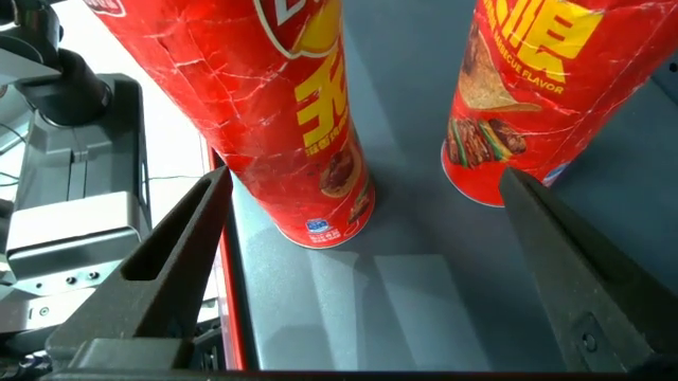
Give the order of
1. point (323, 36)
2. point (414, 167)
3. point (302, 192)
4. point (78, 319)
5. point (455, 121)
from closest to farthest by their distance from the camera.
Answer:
point (78, 319)
point (323, 36)
point (302, 192)
point (455, 121)
point (414, 167)

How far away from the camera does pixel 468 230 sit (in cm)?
20.9

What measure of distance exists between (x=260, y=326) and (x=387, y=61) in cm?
21.1

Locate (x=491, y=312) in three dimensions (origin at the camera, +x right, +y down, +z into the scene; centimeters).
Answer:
(8.5, 6.7, 18.9)

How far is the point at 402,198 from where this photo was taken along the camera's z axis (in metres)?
0.223

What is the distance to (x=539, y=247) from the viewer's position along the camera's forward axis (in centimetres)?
9.8

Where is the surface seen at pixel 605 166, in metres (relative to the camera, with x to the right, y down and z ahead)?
(0.167, -0.014, 0.212)

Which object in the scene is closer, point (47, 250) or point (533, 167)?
point (533, 167)

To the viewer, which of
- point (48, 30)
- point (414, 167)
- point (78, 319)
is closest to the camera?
point (78, 319)

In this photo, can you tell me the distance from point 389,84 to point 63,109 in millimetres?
427

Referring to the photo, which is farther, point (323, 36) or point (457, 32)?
point (457, 32)

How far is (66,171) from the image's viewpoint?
0.444m

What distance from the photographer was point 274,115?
9.9cm

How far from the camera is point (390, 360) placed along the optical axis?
18.6 centimetres

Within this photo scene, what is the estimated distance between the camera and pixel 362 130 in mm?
248

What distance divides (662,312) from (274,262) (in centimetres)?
18.1

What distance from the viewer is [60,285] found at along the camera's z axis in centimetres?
40.9

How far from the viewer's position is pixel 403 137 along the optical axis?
0.241 m

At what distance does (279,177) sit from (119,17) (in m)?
0.069

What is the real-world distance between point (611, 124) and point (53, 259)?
0.563 m

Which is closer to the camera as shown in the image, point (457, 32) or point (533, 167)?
point (533, 167)

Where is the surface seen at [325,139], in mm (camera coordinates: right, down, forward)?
(-4, -18, 120)

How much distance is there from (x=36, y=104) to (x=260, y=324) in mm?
443
